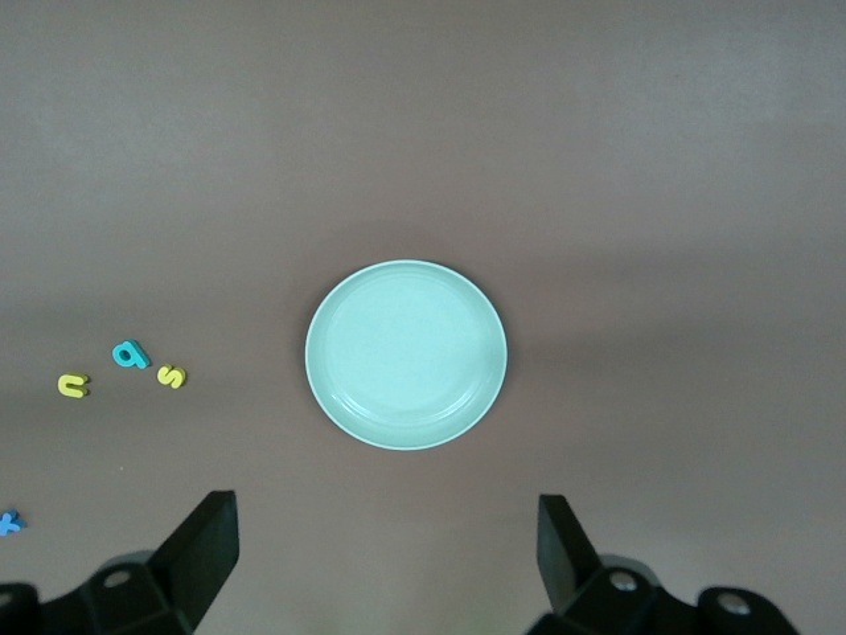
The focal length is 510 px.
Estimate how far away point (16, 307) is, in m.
0.499
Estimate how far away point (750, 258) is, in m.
0.516
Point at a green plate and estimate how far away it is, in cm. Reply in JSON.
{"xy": [406, 353], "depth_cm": 52.8}
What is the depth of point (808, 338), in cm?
54.3
